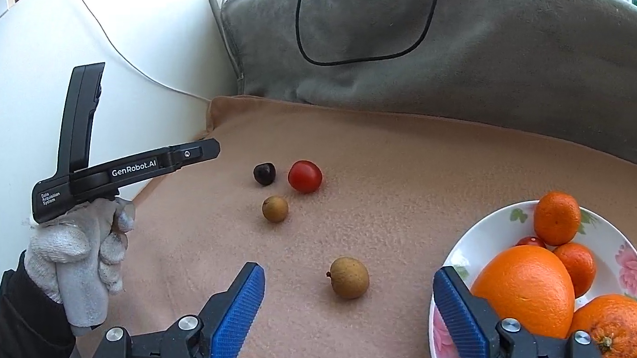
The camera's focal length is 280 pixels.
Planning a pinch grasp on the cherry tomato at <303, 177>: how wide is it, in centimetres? 3.3 centimetres
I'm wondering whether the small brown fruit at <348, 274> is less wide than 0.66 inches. no
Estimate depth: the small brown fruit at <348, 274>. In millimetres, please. 180 millimetres
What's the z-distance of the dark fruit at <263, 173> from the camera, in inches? 11.5 inches
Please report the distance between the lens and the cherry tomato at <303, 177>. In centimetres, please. 26.7 centimetres
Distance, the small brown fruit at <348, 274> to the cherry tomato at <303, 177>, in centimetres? 12.0 centimetres
